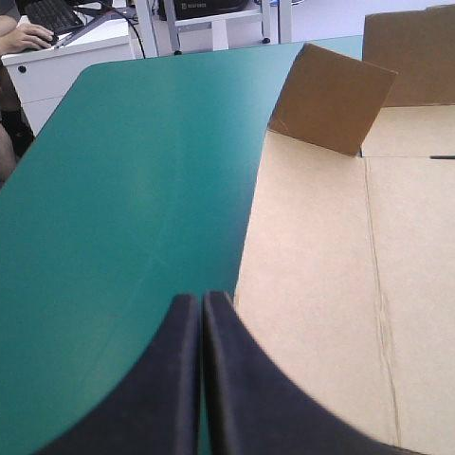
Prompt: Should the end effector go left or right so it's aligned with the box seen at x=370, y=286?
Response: Right

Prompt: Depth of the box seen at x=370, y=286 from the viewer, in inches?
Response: ~13 inches

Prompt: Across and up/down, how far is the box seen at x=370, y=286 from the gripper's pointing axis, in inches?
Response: Right: 5 inches / down: 4 inches

